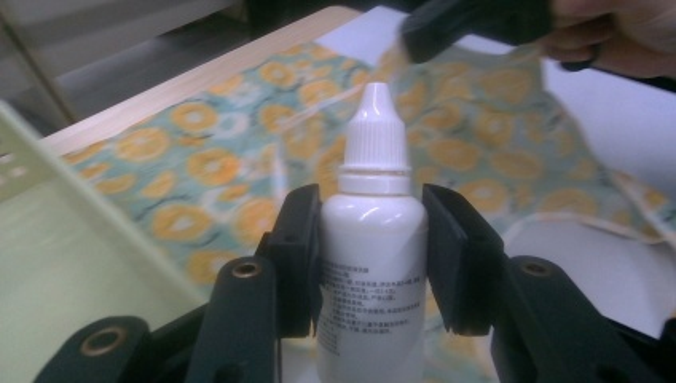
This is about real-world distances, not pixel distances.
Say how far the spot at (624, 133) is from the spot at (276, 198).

about 40.4 centimetres

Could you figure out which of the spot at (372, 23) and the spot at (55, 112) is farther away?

the spot at (55, 112)

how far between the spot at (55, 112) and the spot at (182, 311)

about 145.5 centimetres

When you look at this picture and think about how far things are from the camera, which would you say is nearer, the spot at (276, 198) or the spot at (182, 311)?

the spot at (182, 311)

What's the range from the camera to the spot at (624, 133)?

about 39.9 centimetres

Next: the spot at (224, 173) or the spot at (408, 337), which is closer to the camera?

the spot at (408, 337)

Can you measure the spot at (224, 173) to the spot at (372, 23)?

about 38.0 centimetres

